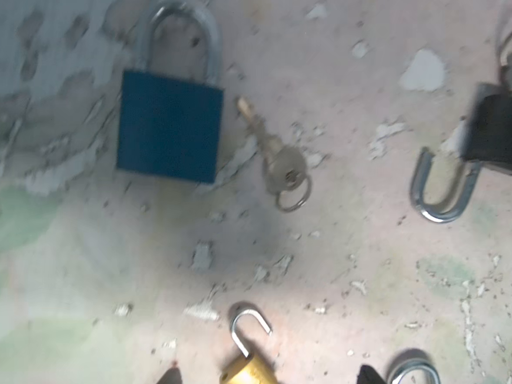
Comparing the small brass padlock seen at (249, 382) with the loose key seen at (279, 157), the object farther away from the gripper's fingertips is the loose key.
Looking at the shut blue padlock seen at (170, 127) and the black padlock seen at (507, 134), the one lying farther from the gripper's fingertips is the black padlock.
